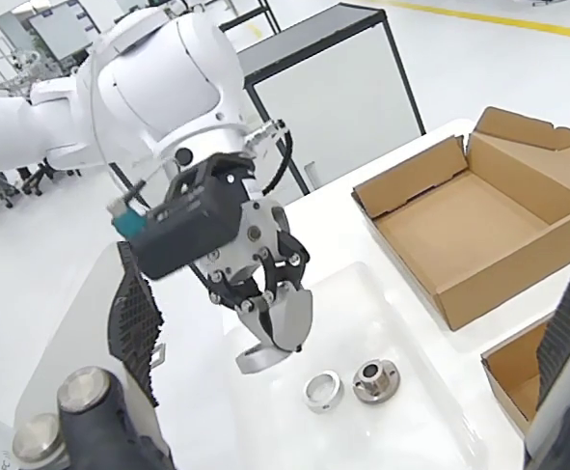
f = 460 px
1. From the camera's point of view, is point <64, 252> or point <395, 70> farther away? Return JSON.
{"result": "point <64, 252>"}
2. From the camera's point of view, is point <64, 31> or point <99, 373> farther away? Return JSON.
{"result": "point <64, 31>"}
3. From the camera's point of view, is point <12, 345> or point <109, 330> farther away? Return JSON.
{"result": "point <12, 345>"}
4. Tell me how far into the scene point <206, 118> sits, measured from the camera. Give it in metres. Return JSON.
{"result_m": 0.376}
5. Taking depth into account, what's the distance between point <12, 345> and point <99, 373> (metres)? Return JSON.
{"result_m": 3.045}
